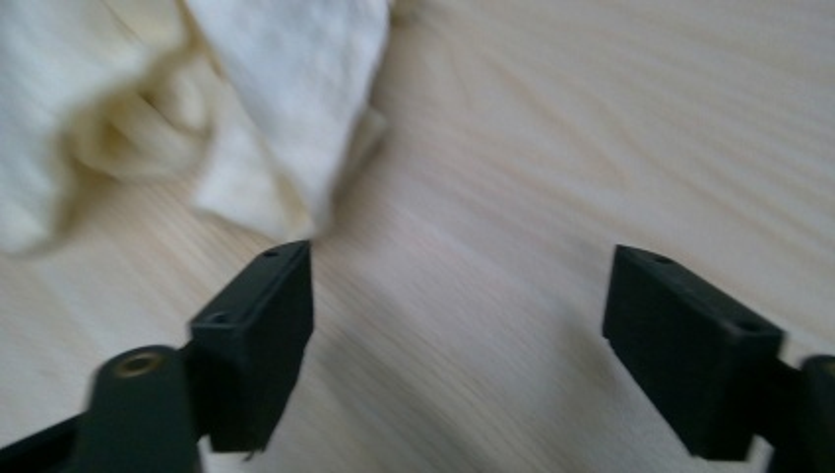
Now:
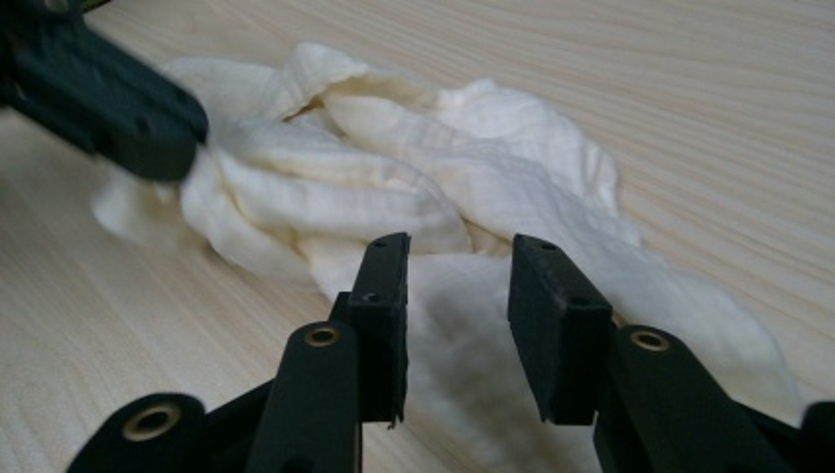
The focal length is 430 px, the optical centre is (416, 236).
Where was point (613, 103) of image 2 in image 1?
[724, 60]
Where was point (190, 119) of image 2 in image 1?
moved
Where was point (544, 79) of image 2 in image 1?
[635, 24]
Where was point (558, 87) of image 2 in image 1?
[653, 35]
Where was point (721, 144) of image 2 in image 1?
out of view
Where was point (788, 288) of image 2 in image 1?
out of view
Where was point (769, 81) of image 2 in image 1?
out of view
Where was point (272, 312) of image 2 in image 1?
hidden
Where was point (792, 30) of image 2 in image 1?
out of view
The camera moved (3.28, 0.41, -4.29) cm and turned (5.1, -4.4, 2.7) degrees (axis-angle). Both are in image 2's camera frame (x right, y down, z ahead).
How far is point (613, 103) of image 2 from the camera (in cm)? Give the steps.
Same point in image 1: (724, 60)
Lens distortion: small
With the camera's turn undone = (724, 60) rotated by (-5.1, 4.4, -2.7) degrees = (757, 79)
Disparity in x = 757 - 613 = 144 px
Pixels from centre = 757 - 416 = 341 px
Depth = (focal length · move right - pixels from centre · move ahead) / disparity = (430 · 3.28 - 341 · (-4.29)) / 144 = (1410.4 - (-1462.89)) / 144 = 2873.29 / 144 = 20.0 cm
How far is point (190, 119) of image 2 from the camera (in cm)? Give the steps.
Same point in image 1: it moved, so can't triangulate
Estimated depth ≈ 11.4 cm
